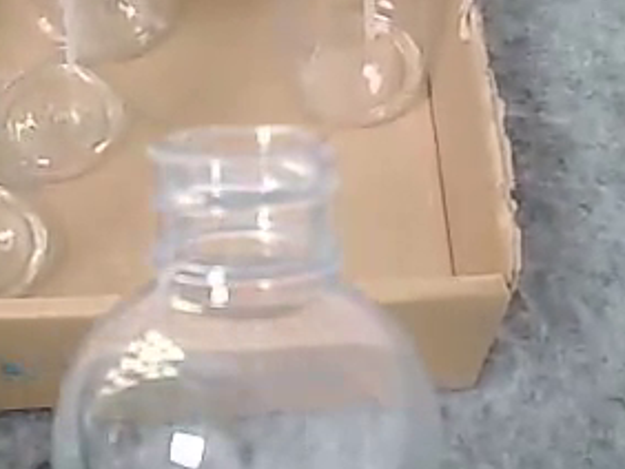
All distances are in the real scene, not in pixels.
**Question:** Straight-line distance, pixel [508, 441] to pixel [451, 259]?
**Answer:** I get 5.1 cm.

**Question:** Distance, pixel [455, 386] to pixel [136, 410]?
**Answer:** Estimated: 14.3 cm.

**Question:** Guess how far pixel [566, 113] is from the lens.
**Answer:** About 29.3 cm from the camera.

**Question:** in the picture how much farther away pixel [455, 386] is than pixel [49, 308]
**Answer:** 4.5 cm farther.

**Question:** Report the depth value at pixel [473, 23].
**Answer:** Somewhere near 24.6 cm.

